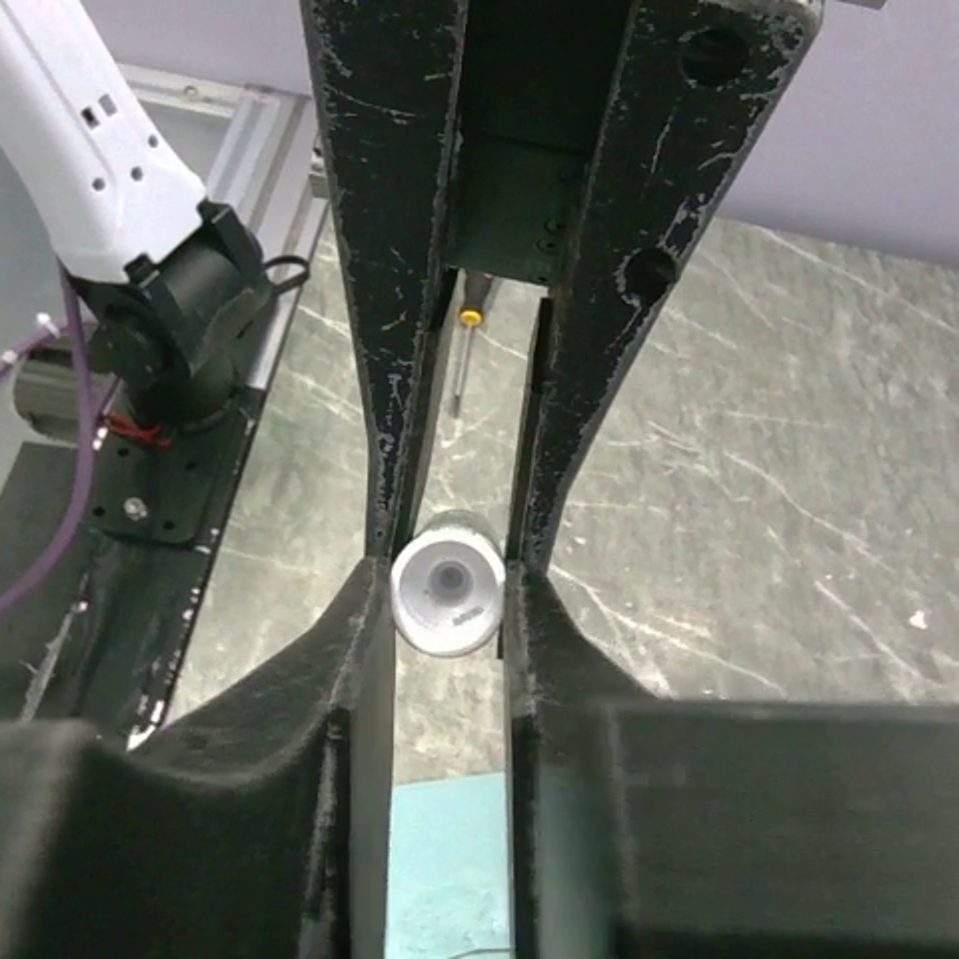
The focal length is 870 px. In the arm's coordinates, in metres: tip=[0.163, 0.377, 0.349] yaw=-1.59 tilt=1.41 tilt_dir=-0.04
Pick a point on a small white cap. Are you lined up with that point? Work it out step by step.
Small white cap: pixel (444, 574)
Where the gripper would land if lowered vertically: (459, 584)
Error right in the image ≈ -0.004 m
Error up in the image ≈ -0.002 m
Image right, in the arm's axes = (cos(yaw), sin(yaw)) = (cos(-1.59), sin(-1.59)) = (-0.019, -1.000)
Image up, in the arm's axes = (-sin(yaw), cos(yaw)) = (1.000, -0.019)
Move = error right × image right + error up × image up = -0.004 × (-0.019, -1.000) + (-0.002) × (1.000, -0.019) = (-0.002, 0.004) m
Goal = tip + move = (0.163, 0.377) + (-0.002, 0.004) = (0.161, 0.381) m
Length of the move = √((-0.002)² + 0.004²) = 0.004 m
Lined up (within 0.02 m)? 0.004 < 0.02, so yes
